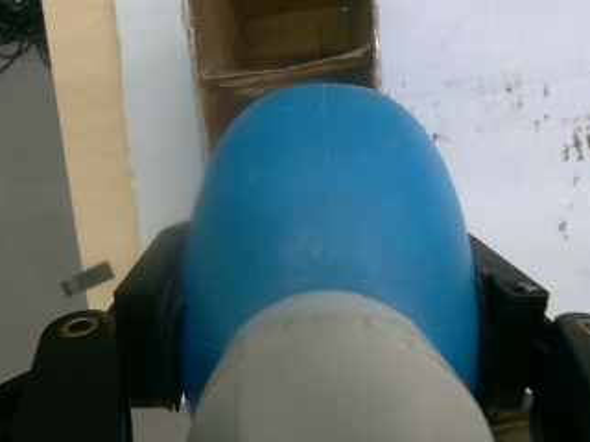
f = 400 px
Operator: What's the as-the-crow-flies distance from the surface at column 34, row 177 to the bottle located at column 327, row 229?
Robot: 127.8 cm
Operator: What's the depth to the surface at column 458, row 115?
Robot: 38.2 cm
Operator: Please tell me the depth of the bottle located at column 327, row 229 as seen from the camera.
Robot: 7.4 cm
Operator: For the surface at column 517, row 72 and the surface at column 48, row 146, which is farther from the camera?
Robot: the surface at column 48, row 146
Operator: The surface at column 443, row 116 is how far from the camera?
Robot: 38.3 cm
